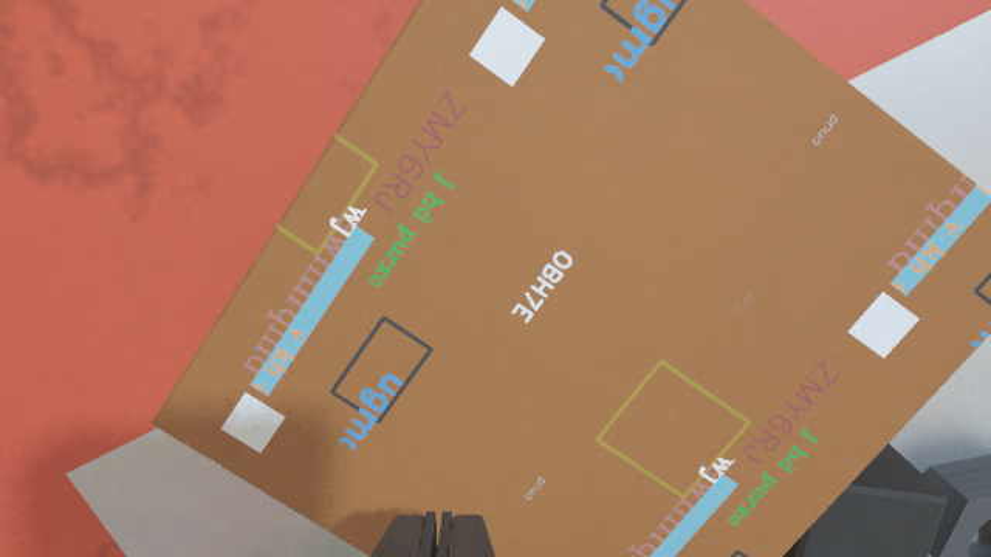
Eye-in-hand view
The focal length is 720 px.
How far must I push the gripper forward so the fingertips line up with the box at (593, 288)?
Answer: 28 mm.
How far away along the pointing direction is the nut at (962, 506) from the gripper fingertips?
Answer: 52 mm.
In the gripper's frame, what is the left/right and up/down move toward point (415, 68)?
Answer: Left: 5 mm and up: 77 mm.
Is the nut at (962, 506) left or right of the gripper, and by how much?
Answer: Right: 126 mm.
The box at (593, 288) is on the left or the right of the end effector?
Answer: Right.
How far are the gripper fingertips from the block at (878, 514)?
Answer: 106 mm.
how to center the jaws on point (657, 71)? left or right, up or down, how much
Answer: Right: 39 mm and up: 76 mm.
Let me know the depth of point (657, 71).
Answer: 130 mm.
